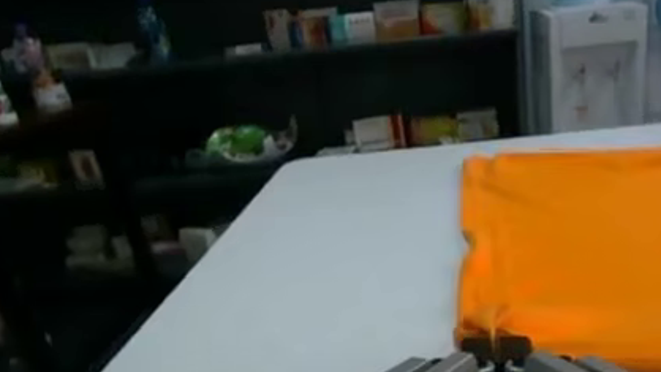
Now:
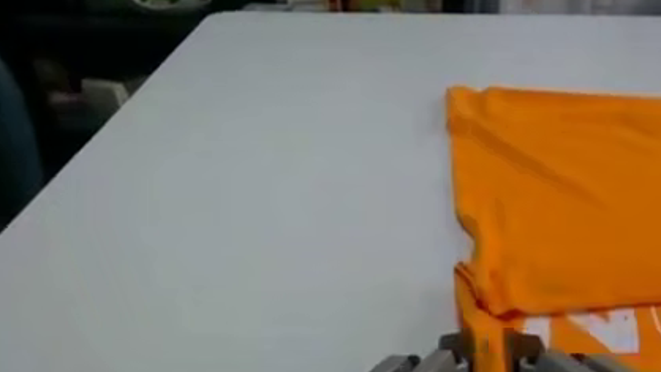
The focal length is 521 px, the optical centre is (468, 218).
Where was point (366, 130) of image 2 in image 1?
[428, 257]
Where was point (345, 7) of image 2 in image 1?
[408, 142]
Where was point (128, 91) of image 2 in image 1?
[216, 235]
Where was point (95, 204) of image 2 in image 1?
[171, 351]
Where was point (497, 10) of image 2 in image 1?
[550, 128]
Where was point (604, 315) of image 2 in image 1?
out of view
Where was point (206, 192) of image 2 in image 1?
[274, 332]
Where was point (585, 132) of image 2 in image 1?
[655, 239]
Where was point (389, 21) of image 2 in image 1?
[448, 150]
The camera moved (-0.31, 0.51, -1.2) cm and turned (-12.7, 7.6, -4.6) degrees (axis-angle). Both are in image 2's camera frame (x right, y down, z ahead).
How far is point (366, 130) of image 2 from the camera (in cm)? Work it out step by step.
Match in image 1: (428, 257)
Lens distortion: small
Corrected for the turn = (428, 257) rotated by (12.7, -7.6, 4.6) degrees = (358, 134)
Shift in x = 358 - 366 = -8 px, too small to triangulate
Estimated depth ≈ 42.9 cm
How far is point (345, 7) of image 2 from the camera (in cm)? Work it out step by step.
Match in image 1: (408, 142)
Lens distortion: small
Corrected for the turn = (408, 142) rotated by (12.7, -7.6, 4.6) degrees = (342, 6)
Shift in x = 342 - 345 = -3 px, too small to triangulate
Estimated depth ≈ 178.7 cm
